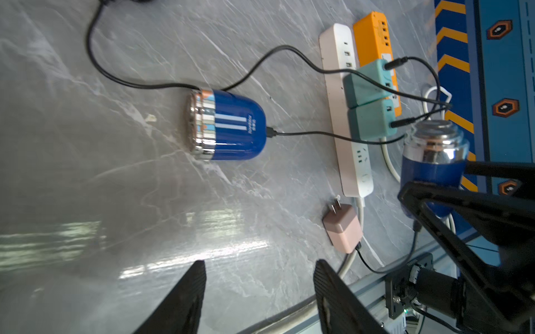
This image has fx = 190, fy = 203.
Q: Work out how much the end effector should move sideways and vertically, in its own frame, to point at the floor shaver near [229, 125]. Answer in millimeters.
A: Left: 26mm and up: 46mm.
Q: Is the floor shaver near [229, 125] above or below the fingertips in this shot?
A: Above.
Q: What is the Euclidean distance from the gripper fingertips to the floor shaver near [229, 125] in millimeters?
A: Approximately 100mm.
